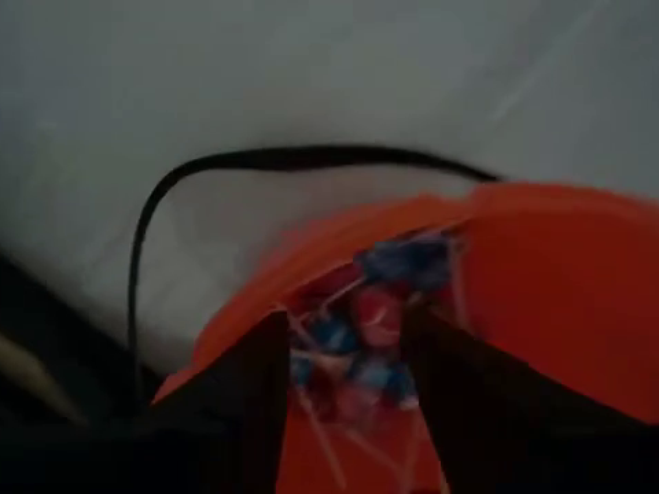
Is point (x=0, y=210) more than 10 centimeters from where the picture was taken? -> yes
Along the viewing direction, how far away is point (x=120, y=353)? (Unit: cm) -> 24
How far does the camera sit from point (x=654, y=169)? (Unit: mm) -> 260
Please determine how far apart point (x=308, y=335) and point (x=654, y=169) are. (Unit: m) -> 0.22
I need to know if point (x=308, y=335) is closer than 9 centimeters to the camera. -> no
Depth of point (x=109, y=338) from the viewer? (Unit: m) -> 0.24
